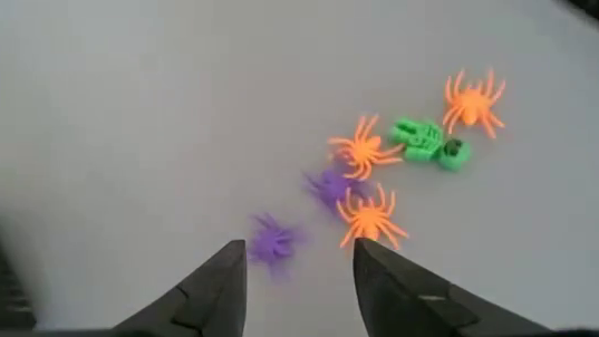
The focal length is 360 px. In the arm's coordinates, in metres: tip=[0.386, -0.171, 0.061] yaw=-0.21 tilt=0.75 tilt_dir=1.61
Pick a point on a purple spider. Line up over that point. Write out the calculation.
Purple spider: pixel (274, 239)
Spot straight below the gripper: (317, 284)
Offset right in the picture ≈ -0.019 m
Offset up in the picture ≈ 0.022 m
Picture right, in the arm's axes = (cos(yaw), sin(yaw)) = (cos(-0.21), sin(-0.21)) = (0.978, -0.208)
Picture up, in the arm's axes = (-sin(yaw), cos(yaw)) = (0.208, 0.978)
Move = offset right × picture right + offset up × picture up = -0.019 × (0.978, -0.208) + 0.022 × (0.208, 0.978) = (-0.014, 0.025) m
Target = tip + move = (0.386, -0.171) + (-0.014, 0.025) = (0.372, -0.146) m
Length of the move = √((-0.014)² + 0.025²) = 0.029 m
Already lined up (within 0.02 m)? 0.029 ≥ 0.02, so no
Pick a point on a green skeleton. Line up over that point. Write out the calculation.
Green skeleton: pixel (426, 138)
Spot straight below the gripper: (317, 284)
Offset right in the picture ≈ 0.053 m
Offset up in the picture ≈ 0.061 m
Picture right, in the arm's axes = (cos(yaw), sin(yaw)) = (cos(-0.21), sin(-0.21)) = (0.978, -0.208)
Picture up, in the arm's axes = (-sin(yaw), cos(yaw)) = (0.208, 0.978)
Move = offset right × picture right + offset up × picture up = 0.053 × (0.978, -0.208) + 0.061 × (0.208, 0.978) = (0.065, 0.049) m
Target = tip + move = (0.386, -0.171) + (0.065, 0.049) = (0.451, -0.122) m
Length of the move = √(0.065² + 0.049²) = 0.081 m
Already lined up (within 0.02 m)? 0.081 ≥ 0.02, so no
